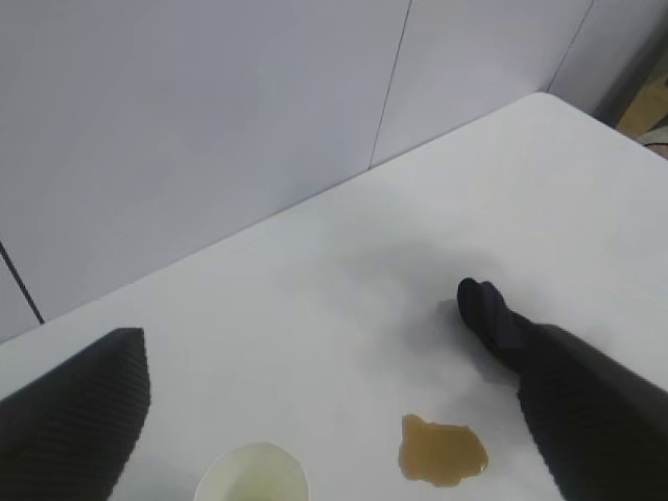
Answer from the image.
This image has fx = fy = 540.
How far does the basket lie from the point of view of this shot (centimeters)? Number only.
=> Not in view
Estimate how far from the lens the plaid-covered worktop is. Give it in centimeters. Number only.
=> No plaid-covered worktop visible
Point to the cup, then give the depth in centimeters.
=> [252, 475], 40.1 centimeters
